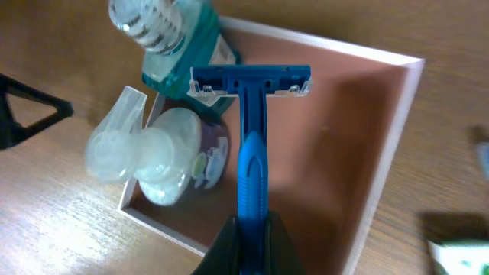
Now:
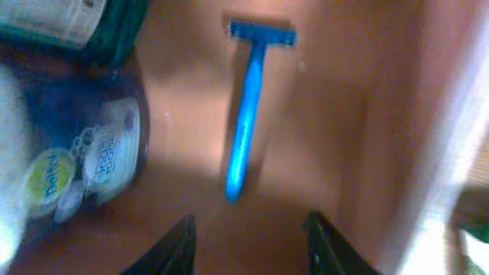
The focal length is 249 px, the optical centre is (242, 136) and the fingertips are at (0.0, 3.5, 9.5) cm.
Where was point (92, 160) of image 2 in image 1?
[209, 165]
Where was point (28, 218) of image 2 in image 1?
[189, 182]
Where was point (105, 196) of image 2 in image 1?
[208, 186]
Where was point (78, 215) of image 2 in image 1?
[199, 188]
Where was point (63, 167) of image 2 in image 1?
[202, 164]
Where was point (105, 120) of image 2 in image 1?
[217, 145]
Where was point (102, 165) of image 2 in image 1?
[211, 169]
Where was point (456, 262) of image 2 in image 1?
[429, 265]
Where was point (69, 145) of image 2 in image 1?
[206, 153]
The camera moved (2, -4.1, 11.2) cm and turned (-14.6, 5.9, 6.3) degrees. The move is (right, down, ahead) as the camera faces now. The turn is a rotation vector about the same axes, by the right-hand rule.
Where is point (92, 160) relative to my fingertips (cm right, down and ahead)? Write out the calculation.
Match in image 1: (209, 165)
Lens distortion: small
Corrected for the turn = (209, 165) rotated by (14.6, -5.9, -6.3) degrees = (182, 106)
Parallax in x = 182 − 92 = 90 px
Pixels from centre = 182 − 242 = -60 px
Depth = (focal length × move right − pixels from centre × move ahead) / parallax = (249 × 2 − (-60) × 11.2) / 90 = (498 − (-672)) / 90 = 1170 / 90 = 13.0 cm
Right of the camera = (x − centre x) × depth / focal length = (92 − 242) × 13.0 / 249 = -7.8 cm
Down from the camera = (y − centre y) × depth / focal length = (160 − 136) × 13.0 / 249 = 1.3 cm
From the fingertips = (right, down, depth) − fingertips = (-7.8, 1.3, 13.0) − (0.0, 3.5, 9.5) = (-7.8, -2.2, 3.5) cm
Is that point where the fingertips would close? no
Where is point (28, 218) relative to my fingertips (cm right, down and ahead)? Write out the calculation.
Match in image 1: (189, 182)
Lens distortion: small
Corrected for the turn = (189, 182) rotated by (14.6, -5.9, -6.3) degrees = (165, 125)
Parallax in x = 165 − 28 = 137 px
Pixels from centre = 165 − 242 = -77 px
Depth = (focal length × move right − pixels from centre × move ahead) / parallax = (249 × 2 − (-77) × 11.2) / 137 = (498 − (-862.4)) / 137 = 1360.4 / 137 = 9.9 cm
Right of the camera = (x − centre x) × depth / focal length = (28 − 242) × 9.9 / 249 = -8.5 cm
Down from the camera = (y − centre y) × depth / focal length = (218 − 136) × 9.9 / 249 = 3.3 cm
From the fingertips = (right, down, depth) − fingertips = (-8.5, 3.3, 9.9) − (0.0, 3.5, 9.5) = (-8.5, -0.2, 0.4) cm
Is that point where the fingertips would close? no
